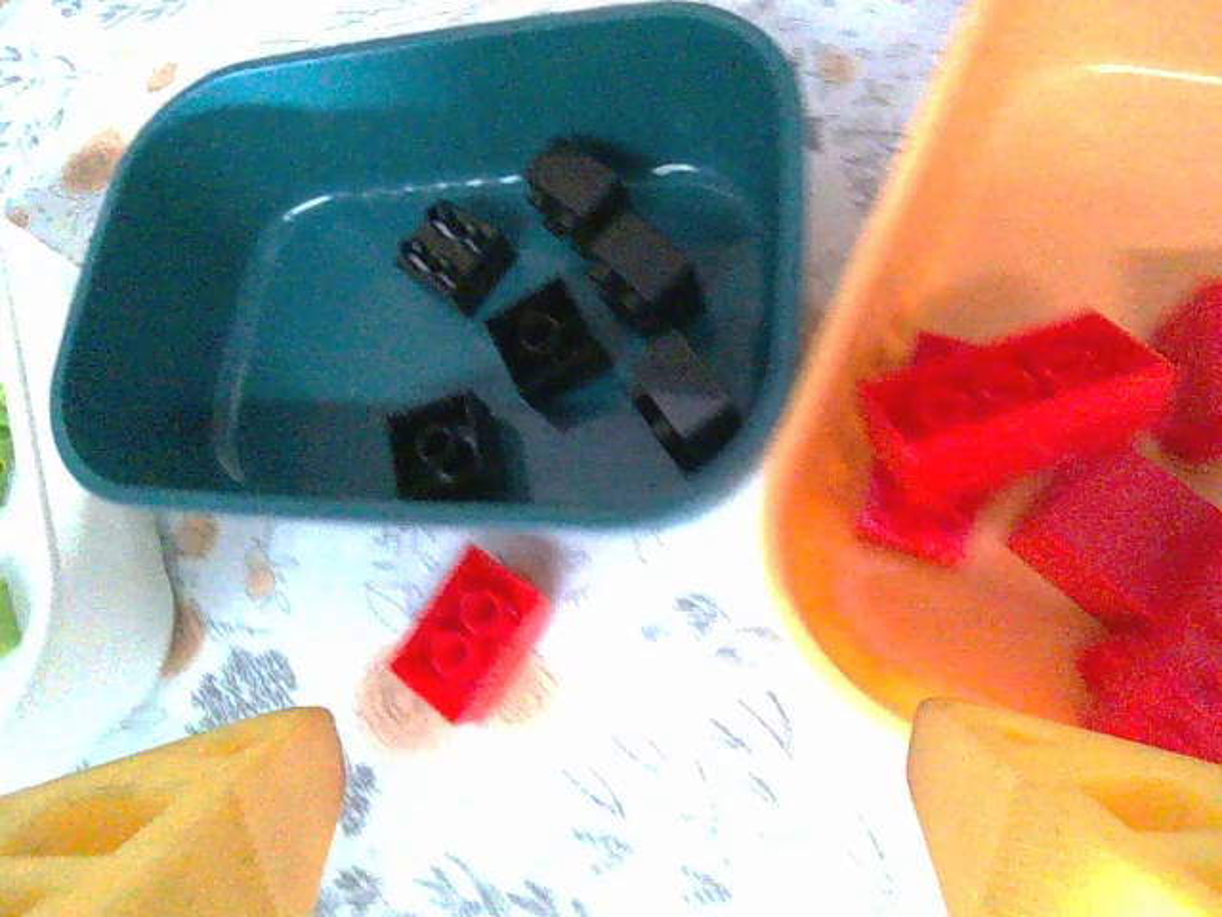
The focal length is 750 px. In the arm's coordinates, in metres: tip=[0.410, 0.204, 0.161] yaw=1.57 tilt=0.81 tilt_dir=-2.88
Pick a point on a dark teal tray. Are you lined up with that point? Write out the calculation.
Dark teal tray: at (230, 211)
Going straight down, the gripper lands at: (748, 725)
Offset right in the picture ≈ -0.190 m
Offset up in the picture ≈ 0.200 m
Picture right, in the arm's axes = (cos(yaw), sin(yaw)) = (cos(1.57), sin(1.57)) = (0.001, 1.000)
Picture up, in the arm's axes = (-sin(yaw), cos(yaw)) = (-1.000, 0.001)
Move = offset right * picture right + offset up * picture up = -0.190 * (0.001, 1.000) + 0.200 * (-1.000, 0.001) = (-0.200, -0.190) m
Goal = tip + move = (0.410, 0.204) + (-0.200, -0.190) = (0.210, 0.014) m
Length of the move = sqrt((-0.200)^2 + (-0.190)^2) = 0.276 m
Lined up (within 0.02 m)? 0.276 >= 0.02, so no
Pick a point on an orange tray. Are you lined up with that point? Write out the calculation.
Orange tray: at (862, 383)
Going straight down, the gripper lands at: (748, 725)
Offset right in the picture ≈ 0.042 m
Offset up in the picture ≈ 0.087 m
Picture right, in the arm's axes = (cos(yaw), sin(yaw)) = (cos(1.57), sin(1.57)) = (0.001, 1.000)
Picture up, in the arm's axes = (-sin(yaw), cos(yaw)) = (-1.000, 0.001)
Move = offset right * picture right + offset up * picture up = 0.042 * (0.001, 1.000) + 0.087 * (-1.000, 0.001) = (-0.087, 0.042) m
Goal = tip + move = (0.410, 0.204) + (-0.087, 0.042) = (0.323, 0.246) m
Length of the move = sqrt((-0.087)^2 + 0.042^2) = 0.097 m
Lined up (within 0.02 m)? 0.097 >= 0.02, so no
